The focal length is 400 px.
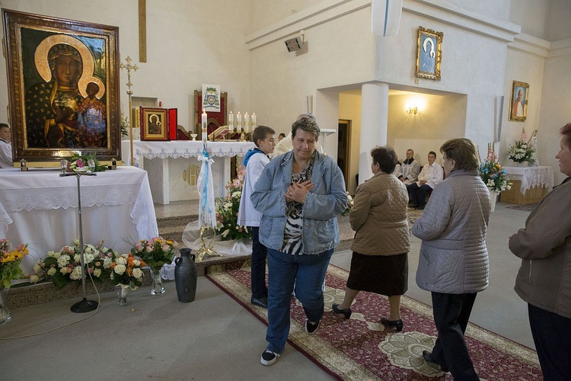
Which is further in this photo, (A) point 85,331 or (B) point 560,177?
(B) point 560,177

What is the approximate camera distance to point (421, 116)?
1020 cm

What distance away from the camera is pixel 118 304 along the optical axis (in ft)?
12.6

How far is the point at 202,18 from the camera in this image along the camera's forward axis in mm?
10297

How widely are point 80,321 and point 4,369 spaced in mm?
770

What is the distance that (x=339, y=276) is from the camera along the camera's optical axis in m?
4.75

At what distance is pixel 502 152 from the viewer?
11141 mm

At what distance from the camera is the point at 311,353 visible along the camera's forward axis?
2955 mm

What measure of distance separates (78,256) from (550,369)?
387cm

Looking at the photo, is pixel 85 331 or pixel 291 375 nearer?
pixel 291 375

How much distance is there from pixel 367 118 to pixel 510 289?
423 centimetres

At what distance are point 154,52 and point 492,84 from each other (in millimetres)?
8184

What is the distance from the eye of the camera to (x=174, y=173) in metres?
6.96

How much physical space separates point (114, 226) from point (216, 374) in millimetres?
2313

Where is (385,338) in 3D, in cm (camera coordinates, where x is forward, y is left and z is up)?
(321, -81, -119)

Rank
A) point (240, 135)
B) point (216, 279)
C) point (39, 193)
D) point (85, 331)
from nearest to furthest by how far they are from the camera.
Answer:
point (85, 331) < point (39, 193) < point (216, 279) < point (240, 135)

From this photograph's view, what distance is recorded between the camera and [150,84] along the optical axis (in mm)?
9719

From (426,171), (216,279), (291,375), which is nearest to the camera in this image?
(291,375)

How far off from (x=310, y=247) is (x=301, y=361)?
92 cm

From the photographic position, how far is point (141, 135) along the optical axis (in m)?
6.36

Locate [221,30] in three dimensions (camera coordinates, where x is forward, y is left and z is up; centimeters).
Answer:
(1067, 172, 429)

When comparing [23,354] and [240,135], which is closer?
[23,354]

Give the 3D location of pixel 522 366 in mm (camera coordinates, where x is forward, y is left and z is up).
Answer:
(2850, -1696, -1261)
